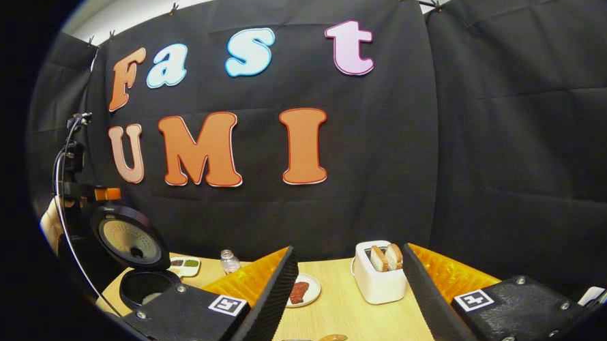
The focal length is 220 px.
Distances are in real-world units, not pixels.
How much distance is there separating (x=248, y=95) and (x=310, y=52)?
30.6cm

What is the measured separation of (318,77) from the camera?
29.42 inches

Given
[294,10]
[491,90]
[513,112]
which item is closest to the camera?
[513,112]

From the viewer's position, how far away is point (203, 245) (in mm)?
894

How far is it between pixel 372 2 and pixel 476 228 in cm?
120.0

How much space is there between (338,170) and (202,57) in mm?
781

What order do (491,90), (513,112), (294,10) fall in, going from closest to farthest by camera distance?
(513,112)
(491,90)
(294,10)

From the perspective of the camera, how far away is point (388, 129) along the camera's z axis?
0.787 m

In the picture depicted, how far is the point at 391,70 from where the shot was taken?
29.03 inches

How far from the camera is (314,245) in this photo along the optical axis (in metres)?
0.887

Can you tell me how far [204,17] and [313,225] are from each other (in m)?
1.165

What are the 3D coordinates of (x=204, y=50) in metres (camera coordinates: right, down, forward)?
(-0.449, -0.542, 0.716)

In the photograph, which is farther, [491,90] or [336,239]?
[336,239]

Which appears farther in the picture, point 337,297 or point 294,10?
point 294,10

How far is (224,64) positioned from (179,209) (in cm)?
72.1

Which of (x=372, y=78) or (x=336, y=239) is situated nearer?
(x=372, y=78)

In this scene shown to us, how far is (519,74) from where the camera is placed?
13.92 inches

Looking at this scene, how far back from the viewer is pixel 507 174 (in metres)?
0.468

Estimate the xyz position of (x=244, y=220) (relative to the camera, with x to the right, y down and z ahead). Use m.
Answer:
(-0.251, 0.237, 0.863)

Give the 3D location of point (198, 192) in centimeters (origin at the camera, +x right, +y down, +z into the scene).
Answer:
(-44.6, 11.2, 83.9)

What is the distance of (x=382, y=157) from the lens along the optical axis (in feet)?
2.655

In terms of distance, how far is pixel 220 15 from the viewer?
67.9cm

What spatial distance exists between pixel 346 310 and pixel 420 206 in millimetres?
601
